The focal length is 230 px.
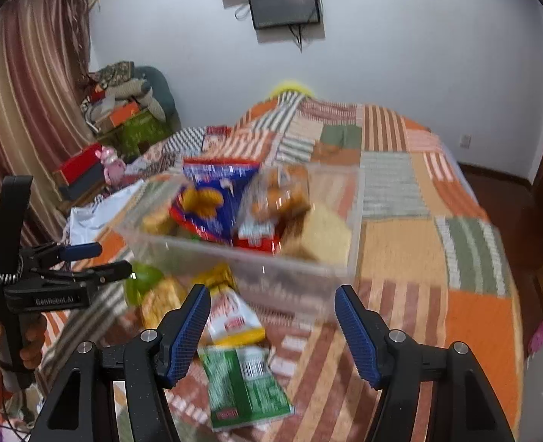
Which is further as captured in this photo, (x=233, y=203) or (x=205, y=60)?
(x=205, y=60)

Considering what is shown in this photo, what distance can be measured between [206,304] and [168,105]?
1.784 m

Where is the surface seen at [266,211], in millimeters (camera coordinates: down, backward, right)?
(-9, -224, -5)

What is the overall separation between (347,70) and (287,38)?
1.360 ft

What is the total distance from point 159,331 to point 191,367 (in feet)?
0.401

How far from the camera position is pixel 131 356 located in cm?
5.8

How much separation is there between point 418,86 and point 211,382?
1670 millimetres

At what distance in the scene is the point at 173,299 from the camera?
0.183 meters

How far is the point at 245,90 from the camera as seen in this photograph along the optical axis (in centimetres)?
142.4

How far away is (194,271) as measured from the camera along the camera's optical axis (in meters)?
0.209

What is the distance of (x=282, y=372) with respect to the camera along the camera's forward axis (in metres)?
0.154

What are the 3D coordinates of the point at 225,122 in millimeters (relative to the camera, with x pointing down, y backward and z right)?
(-737, -1622, -337)

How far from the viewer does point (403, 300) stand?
0.183 meters

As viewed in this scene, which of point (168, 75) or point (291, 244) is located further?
point (168, 75)

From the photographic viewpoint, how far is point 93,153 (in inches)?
35.21

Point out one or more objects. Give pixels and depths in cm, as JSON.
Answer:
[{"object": "yellow-and-white packet", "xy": [232, 314], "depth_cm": 17.7}, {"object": "green packet", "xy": [246, 387], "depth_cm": 13.0}]

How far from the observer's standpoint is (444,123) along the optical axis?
1.177 metres

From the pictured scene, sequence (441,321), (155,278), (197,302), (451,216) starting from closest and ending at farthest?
(197,302)
(441,321)
(155,278)
(451,216)
